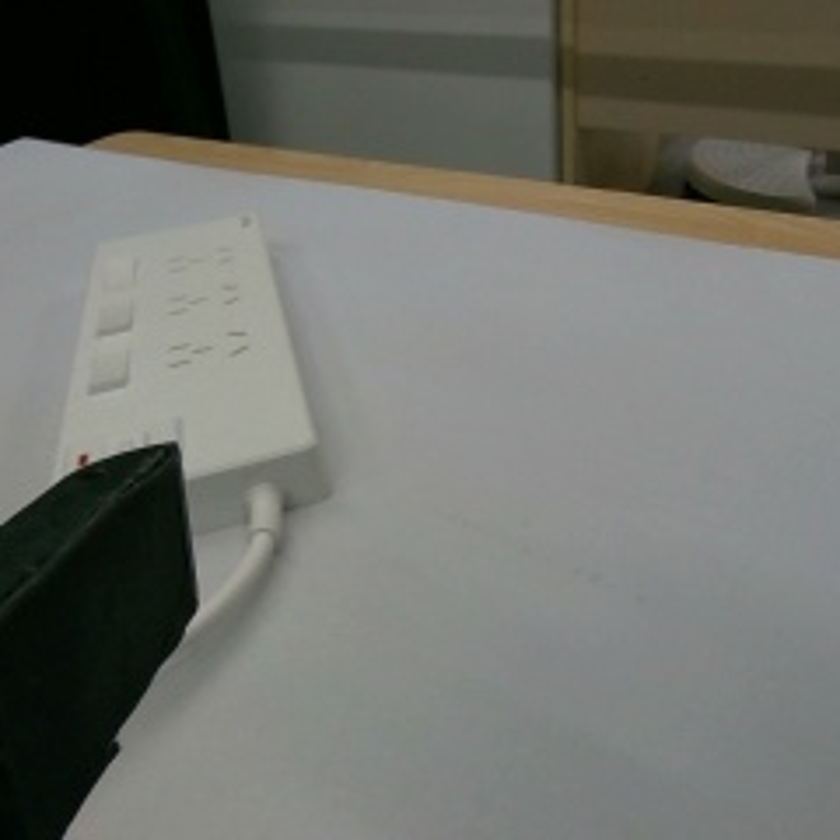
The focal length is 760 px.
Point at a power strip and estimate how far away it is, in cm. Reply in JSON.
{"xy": [183, 358], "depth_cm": 29.7}
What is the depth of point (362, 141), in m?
1.769
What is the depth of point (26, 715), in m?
0.063
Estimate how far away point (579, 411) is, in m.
0.292
